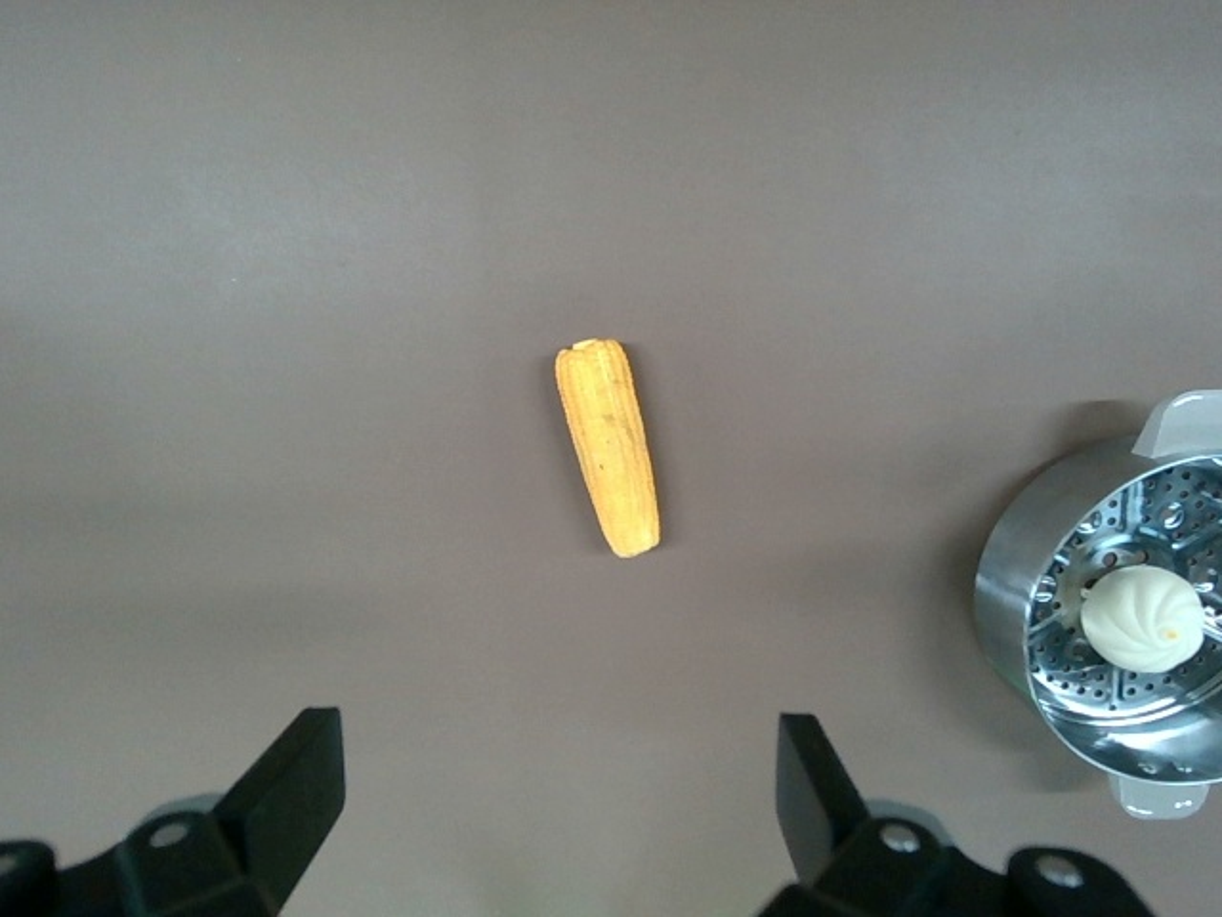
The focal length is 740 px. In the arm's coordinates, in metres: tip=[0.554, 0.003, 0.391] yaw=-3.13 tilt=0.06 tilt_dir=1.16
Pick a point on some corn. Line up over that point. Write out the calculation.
Corn: pixel (592, 371)
Where the gripper would land: (608, 458)
Offset right in the picture ≈ -0.010 m
Offset up in the picture ≈ 0.060 m
Picture right, in the arm's axes = (cos(yaw), sin(yaw)) = (cos(-3.13), sin(-3.13)) = (-1.000, -0.012)
Picture up, in the arm's axes = (-sin(yaw), cos(yaw)) = (0.012, -1.000)
Move = offset right × picture right + offset up × picture up = -0.010 × (-1.000, -0.012) + 0.060 × (0.012, -1.000) = (0.011, -0.060) m
New position = tip + move = (0.554, 0.003) + (0.011, -0.060) = (0.565, -0.057) m
Length of the move = √(0.011² + (-0.060)²) = 0.061 m
Lined up to begin with (within 0.02 m)? 0.061 ≥ 0.02, so no
